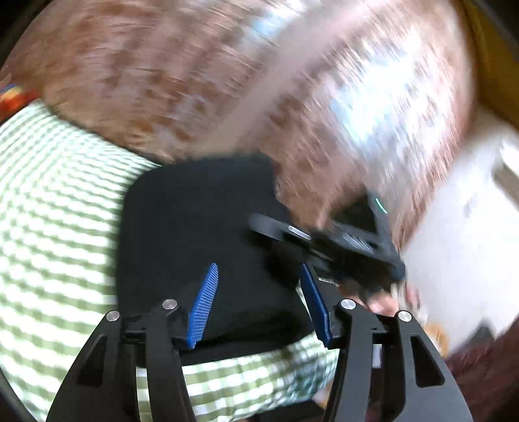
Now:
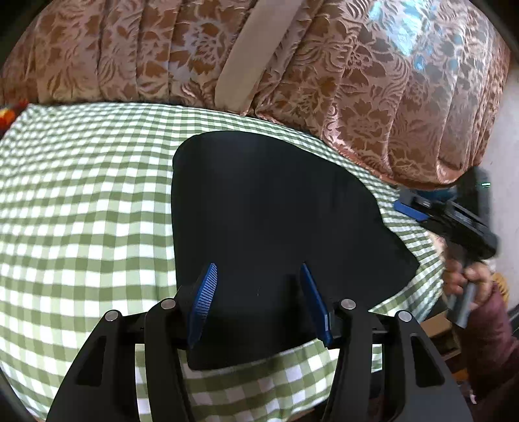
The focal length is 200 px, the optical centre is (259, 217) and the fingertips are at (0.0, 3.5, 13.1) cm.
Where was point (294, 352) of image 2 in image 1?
[234, 366]
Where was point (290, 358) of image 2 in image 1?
[230, 369]
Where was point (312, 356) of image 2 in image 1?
[246, 370]
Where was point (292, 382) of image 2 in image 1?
[233, 387]
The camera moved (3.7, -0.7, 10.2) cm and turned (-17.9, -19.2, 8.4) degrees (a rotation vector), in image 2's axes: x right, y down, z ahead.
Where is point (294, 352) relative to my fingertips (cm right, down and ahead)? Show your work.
In image 1: (234, 366)
Lens distortion: too large to triangulate
Estimated depth ≈ 16.1 cm
Right of the camera ≈ 3.4 cm
Down from the camera ≈ 13.3 cm
From the fingertips = (right, down, depth) - fingertips = (3.4, 13.3, 16.1) - (0.0, 3.5, 13.1) = (3.4, 9.8, 3.0) cm
Is that point where the fingertips would close? no
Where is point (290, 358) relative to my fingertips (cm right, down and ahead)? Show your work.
In image 1: (230, 369)
Lens distortion: too large to triangulate
Estimated depth ≈ 15.5 cm
Right of the camera ≈ 3.0 cm
Down from the camera ≈ 13.6 cm
From the fingertips = (right, down, depth) - fingertips = (3.0, 13.6, 15.5) - (0.0, 3.5, 13.1) = (3.0, 10.1, 2.4) cm
Is that point where the fingertips would close? no
